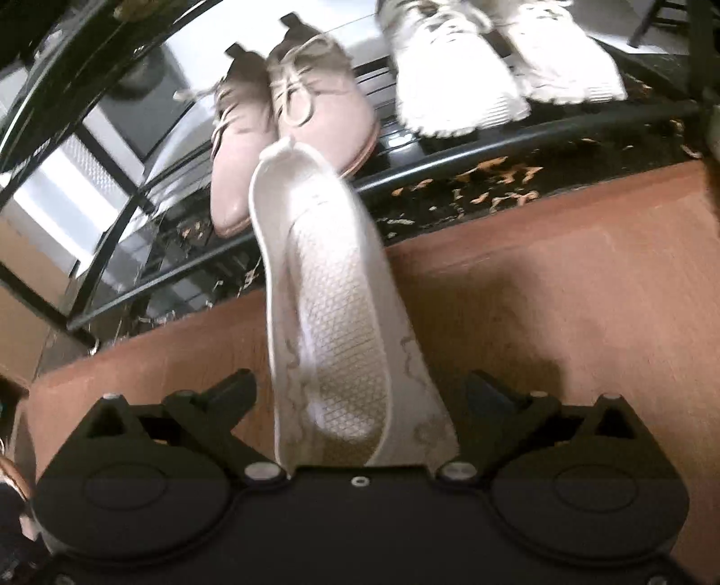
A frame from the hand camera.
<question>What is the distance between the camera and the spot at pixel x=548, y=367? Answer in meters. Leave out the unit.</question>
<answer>0.161</answer>
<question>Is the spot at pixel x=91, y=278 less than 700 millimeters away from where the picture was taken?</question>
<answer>yep</answer>
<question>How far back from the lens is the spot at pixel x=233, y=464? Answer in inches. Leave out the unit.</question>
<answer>2.2</answer>
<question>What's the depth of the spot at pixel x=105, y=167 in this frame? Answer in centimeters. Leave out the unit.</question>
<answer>44.2</answer>
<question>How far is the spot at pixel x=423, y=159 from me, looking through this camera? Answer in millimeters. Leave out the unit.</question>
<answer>209</answer>
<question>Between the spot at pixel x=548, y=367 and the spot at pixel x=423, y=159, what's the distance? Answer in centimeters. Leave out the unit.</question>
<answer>15.2</answer>
